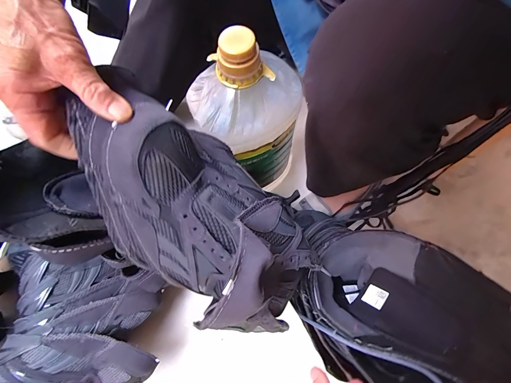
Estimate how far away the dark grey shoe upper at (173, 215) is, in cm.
29.8
